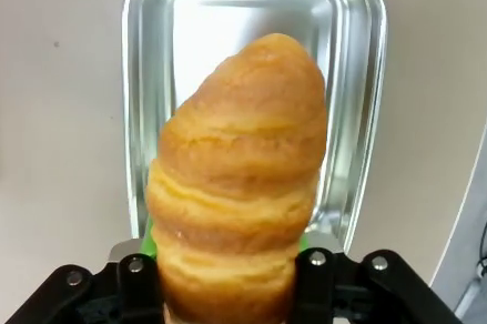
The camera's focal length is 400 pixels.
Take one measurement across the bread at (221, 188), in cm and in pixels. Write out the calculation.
True span ≈ 4.5 cm
Edge pixels: (148, 174), (313, 207)
Span in the image = √((313 − 148)² + (207 − 174)²) = 168 px
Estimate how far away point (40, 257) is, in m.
0.31
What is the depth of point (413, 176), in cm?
25.4
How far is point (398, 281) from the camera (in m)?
0.09
